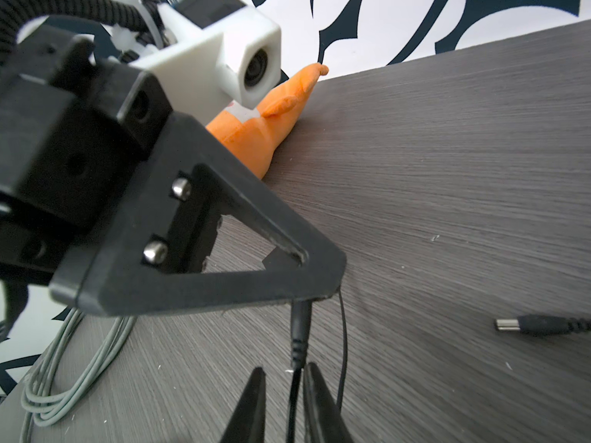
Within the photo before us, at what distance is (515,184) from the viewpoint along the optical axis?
176 millimetres

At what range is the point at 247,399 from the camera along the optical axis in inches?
2.81

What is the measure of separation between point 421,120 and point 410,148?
0.036 m

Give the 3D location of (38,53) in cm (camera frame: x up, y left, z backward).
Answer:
(4.1, 6.7, -6.5)

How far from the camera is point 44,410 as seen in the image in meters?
0.288

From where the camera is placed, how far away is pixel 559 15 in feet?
0.838

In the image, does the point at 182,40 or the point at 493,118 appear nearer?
the point at 182,40

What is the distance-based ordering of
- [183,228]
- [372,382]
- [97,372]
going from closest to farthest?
[183,228] < [372,382] < [97,372]

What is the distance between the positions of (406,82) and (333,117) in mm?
90

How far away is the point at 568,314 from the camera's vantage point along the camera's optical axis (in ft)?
0.417

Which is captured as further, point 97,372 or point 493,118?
point 97,372

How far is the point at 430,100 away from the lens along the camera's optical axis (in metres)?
0.266

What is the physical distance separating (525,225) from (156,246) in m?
0.196

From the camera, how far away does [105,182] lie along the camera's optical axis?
7.6 centimetres

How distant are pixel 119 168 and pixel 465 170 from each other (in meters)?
0.220

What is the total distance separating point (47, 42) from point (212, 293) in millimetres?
78

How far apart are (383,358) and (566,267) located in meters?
0.104

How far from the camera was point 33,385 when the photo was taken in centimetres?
32.8

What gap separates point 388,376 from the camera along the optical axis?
0.148m

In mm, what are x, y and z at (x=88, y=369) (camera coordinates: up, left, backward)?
(-157, 234, -280)

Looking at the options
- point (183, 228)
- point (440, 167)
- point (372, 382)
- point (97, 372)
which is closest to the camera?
point (183, 228)

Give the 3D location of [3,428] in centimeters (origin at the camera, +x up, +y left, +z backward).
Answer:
(-27.0, 40.7, -33.7)
